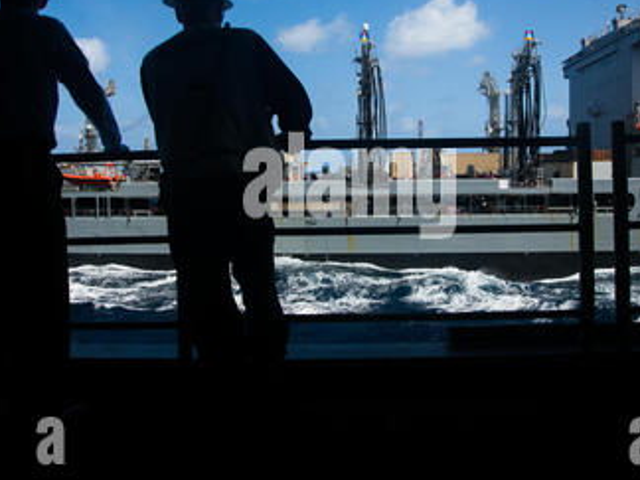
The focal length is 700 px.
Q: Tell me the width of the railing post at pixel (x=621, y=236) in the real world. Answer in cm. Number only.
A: 7
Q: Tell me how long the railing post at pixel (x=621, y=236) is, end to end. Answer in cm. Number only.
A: 112
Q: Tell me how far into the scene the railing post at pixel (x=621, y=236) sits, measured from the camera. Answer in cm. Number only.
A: 348
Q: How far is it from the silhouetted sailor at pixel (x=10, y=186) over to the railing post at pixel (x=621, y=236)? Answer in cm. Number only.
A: 278
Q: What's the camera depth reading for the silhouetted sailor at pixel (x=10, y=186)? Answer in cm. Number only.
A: 268
